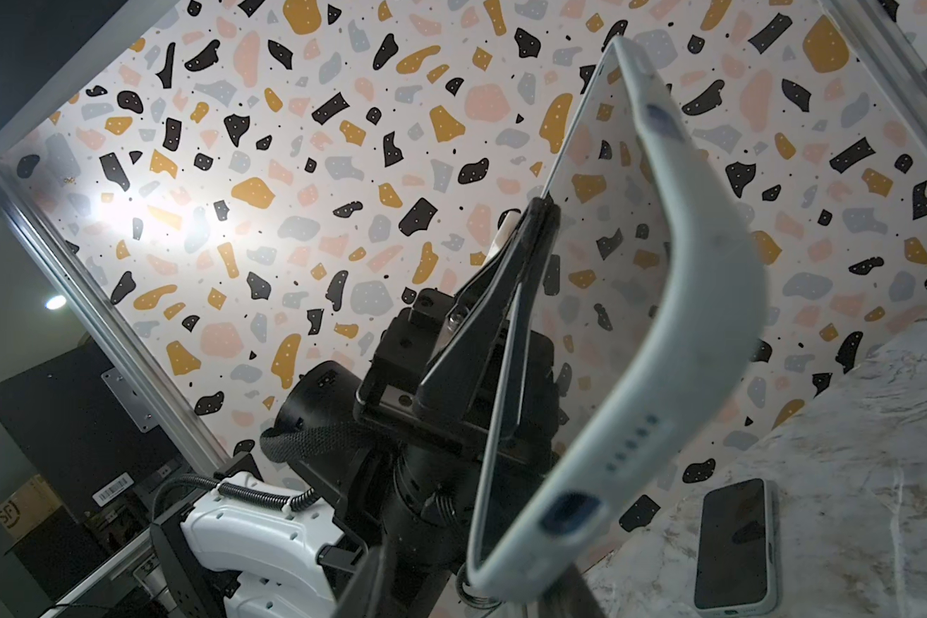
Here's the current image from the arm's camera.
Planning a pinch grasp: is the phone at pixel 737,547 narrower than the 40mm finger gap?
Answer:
no
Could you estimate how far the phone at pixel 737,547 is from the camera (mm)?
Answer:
464
